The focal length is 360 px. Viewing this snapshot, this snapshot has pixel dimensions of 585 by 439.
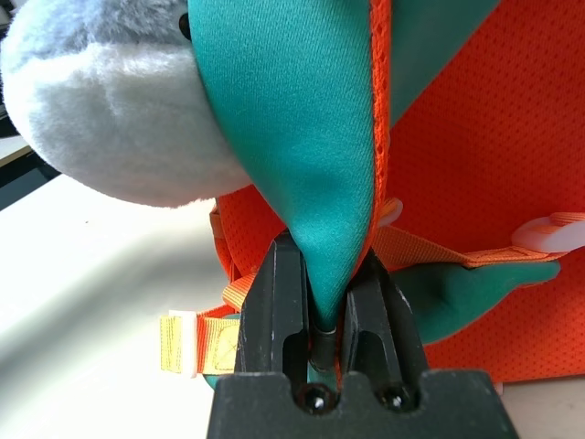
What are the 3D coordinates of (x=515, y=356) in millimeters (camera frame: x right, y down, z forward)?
(104, 63, 164)

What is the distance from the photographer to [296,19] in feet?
0.251

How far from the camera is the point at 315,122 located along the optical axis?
84 millimetres

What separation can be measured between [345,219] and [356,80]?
0.105ft

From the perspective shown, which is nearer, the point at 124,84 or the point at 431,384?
the point at 431,384

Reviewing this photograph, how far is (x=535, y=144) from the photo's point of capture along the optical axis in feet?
0.499

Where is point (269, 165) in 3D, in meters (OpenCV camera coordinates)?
(-0.005, -0.014, 0.096)

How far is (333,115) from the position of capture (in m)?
0.082

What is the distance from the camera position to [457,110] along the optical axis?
148 mm

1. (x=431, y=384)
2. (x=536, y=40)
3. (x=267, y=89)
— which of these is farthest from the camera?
(x=536, y=40)

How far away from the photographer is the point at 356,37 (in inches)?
2.98

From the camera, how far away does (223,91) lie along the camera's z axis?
0.090m

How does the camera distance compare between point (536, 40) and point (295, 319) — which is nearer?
point (295, 319)

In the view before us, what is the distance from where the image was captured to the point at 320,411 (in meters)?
0.060

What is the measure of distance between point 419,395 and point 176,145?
9.1 centimetres

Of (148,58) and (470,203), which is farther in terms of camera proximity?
(470,203)

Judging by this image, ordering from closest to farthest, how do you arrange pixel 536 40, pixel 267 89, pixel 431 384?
pixel 431 384 → pixel 267 89 → pixel 536 40

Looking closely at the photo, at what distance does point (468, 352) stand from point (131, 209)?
434 millimetres

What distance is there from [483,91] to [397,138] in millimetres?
39

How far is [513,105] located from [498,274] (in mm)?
71

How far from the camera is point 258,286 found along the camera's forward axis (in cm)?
9.3

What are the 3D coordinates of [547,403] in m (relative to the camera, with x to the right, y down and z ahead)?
(0.123, 0.087, 0.168)

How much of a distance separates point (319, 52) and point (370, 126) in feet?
0.064
